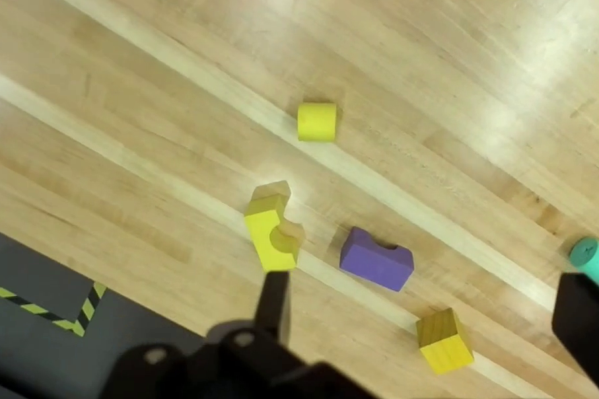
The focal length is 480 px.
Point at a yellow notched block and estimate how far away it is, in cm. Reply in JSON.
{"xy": [270, 232], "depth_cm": 52.6}
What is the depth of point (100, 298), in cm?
164.4
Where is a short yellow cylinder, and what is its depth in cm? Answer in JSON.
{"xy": [316, 122], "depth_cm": 45.8}
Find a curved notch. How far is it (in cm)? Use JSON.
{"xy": [376, 260], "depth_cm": 53.1}
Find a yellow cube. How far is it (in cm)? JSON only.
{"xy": [444, 343], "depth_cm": 57.5}
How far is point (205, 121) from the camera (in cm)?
49.8
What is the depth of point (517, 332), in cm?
62.3
